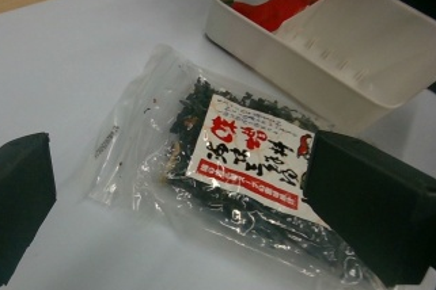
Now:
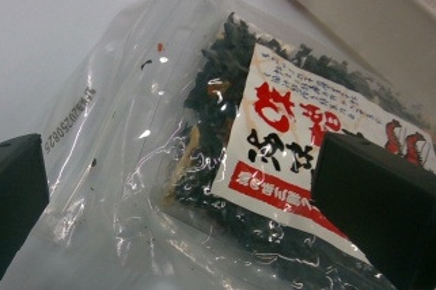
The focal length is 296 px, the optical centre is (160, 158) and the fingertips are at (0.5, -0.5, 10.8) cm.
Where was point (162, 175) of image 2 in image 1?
[158, 167]
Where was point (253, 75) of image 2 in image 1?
[210, 112]
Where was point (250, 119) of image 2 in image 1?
[208, 136]
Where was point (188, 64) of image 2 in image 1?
[171, 109]
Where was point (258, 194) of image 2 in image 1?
[213, 175]
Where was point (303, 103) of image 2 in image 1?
[243, 126]
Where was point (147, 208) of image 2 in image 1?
[150, 184]
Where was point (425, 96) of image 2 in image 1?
[337, 119]
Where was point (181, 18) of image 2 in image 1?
[167, 83]
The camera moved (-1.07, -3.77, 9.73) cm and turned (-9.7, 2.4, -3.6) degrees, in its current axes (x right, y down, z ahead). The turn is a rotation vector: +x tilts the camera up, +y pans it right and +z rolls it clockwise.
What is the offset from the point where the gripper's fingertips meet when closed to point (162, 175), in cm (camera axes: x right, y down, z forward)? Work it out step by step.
Same point in image 1: (158, 167)
Lens distortion: small
Without the rotation = (158, 167) rotated by (9.7, -2.4, 3.6) degrees = (147, 116)
Parallax in y = 116 - 175 = -59 px
Pixels from centre = 116 - 158 = -42 px
Depth = (focal length * move down - pixels from centre * move ahead) / parallax = (296 * (-3.77) - (-42) * 9.73) / (-59) = (-1115.92 - (-408.66)) / (-59) = -707.26 / (-59) = 12.0 cm
Right of the camera = (x - centre x) * depth / focal length = (162 - 160) * 12.0 / 296 = 0.1 cm
Down from the camera = (y - centre y) * depth / focal length = (175 - 158) * 12.0 / 296 = 0.7 cm
Offset = (right, down, depth) - fingertips = (0.1, 0.7, 12.0) - (0.5, -0.5, 10.8) = (-0.4, 1.2, 1.2) cm
Would the fingertips close on that exact spot? maybe
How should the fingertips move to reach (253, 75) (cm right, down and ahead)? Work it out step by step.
Same point in image 1: (210, 112)
Lens distortion: small
Without the rotation = (210, 112) rotated by (9.7, -2.4, 3.6) degrees = (204, 62)
Parallax in x = 204 - 253 = -49 px
Pixels from centre = 204 - 160 = 44 px
Depth = (focal length * move right - pixels from centre * move ahead) / parallax = (296 * (-1.07) - 44 * 9.73) / (-49) = (-316.72 - 428.12) / (-49) = -744.84 / (-49) = 15.2 cm
Right of the camera = (x - centre x) * depth / focal length = (253 - 160) * 15.2 / 296 = 4.8 cm
Down from the camera = (y - centre y) * depth / focal length = (75 - 158) * 15.2 / 296 = -4.3 cm
Offset = (right, down, depth) - fingertips = (4.8, -4.3, 15.2) - (0.5, -0.5, 10.8) = (4.3, -3.8, 4.4) cm
Would the fingertips close on that exact spot? no
